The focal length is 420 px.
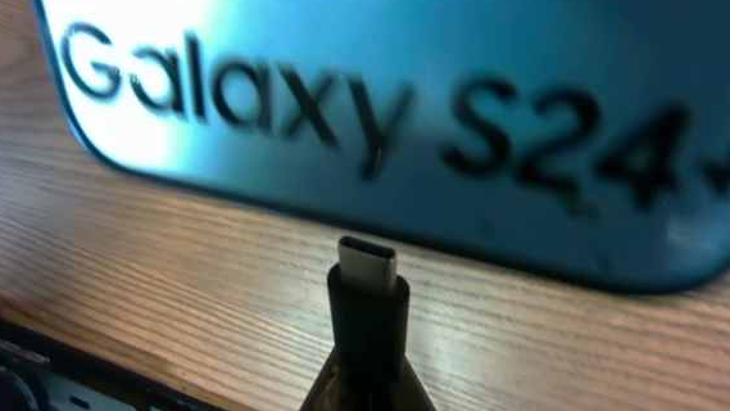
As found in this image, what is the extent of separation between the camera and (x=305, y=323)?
0.26 meters

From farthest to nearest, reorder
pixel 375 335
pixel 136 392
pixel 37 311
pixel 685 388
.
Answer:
pixel 37 311 → pixel 136 392 → pixel 685 388 → pixel 375 335

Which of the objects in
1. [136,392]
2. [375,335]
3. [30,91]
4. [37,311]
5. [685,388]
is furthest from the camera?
[37,311]

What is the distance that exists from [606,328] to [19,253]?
0.39 meters

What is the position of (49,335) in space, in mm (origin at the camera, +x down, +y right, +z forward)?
(98, -237, 316)

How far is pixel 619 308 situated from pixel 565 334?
31 millimetres

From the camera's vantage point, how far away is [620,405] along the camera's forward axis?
0.23 m

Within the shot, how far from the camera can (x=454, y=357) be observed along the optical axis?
0.24m

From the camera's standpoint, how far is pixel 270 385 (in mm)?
279

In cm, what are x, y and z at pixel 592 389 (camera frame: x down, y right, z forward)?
(10.4, 12.8, 22.7)

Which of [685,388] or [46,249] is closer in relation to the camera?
[685,388]

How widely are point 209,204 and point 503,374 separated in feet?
0.66

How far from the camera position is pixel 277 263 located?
25.6 centimetres

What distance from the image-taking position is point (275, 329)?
10.53 inches

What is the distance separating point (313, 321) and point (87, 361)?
7.09 inches

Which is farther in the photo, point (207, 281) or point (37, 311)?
point (37, 311)

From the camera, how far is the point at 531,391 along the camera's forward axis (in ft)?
0.77

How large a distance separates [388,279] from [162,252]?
0.24m

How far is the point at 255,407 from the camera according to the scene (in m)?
0.29

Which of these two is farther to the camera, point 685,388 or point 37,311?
point 37,311

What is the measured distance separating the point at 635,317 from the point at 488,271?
0.08 meters

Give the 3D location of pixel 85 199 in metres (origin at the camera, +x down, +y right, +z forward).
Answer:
(-0.004, -0.185, 0.279)

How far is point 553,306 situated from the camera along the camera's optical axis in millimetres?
222
